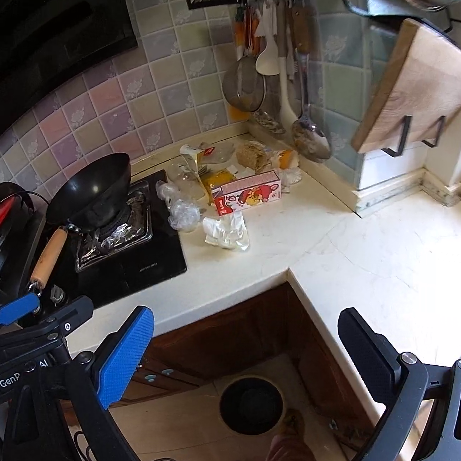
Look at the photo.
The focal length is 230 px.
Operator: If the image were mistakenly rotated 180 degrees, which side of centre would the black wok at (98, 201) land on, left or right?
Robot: Right.
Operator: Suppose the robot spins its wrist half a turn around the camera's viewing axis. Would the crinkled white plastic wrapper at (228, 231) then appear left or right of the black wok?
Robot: Left.
